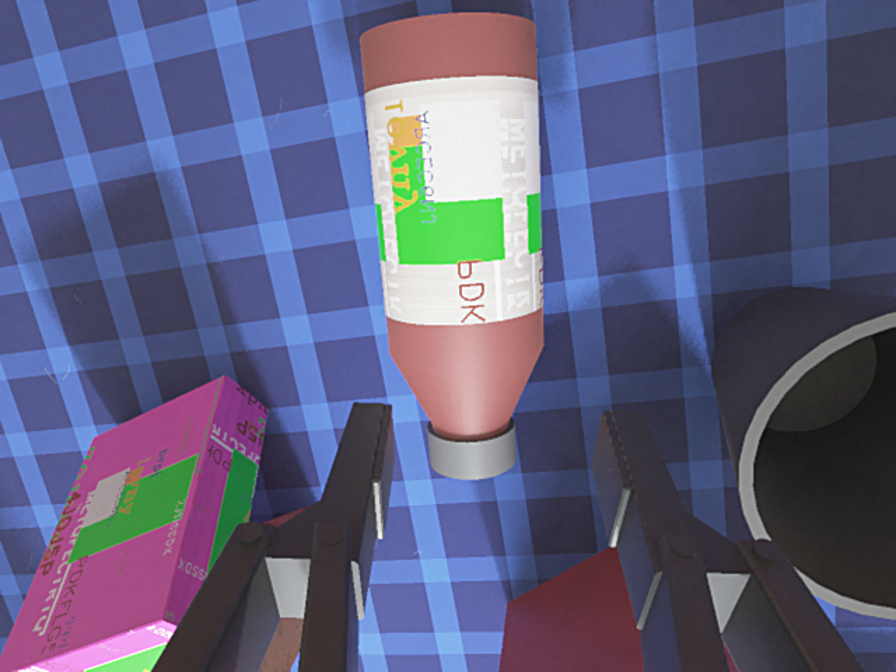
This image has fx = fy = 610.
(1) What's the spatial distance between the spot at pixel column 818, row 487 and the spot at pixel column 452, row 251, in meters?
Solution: 0.131
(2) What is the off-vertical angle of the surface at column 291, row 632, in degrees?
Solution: 0
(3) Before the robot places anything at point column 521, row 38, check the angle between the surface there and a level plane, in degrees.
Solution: 61
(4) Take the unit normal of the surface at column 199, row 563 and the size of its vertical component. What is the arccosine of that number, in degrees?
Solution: 90
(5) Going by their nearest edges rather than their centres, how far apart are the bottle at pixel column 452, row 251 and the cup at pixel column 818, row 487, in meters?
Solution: 0.054
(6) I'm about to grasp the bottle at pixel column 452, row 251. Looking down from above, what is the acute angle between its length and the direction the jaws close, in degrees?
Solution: 85
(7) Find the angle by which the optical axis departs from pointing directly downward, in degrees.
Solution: 19
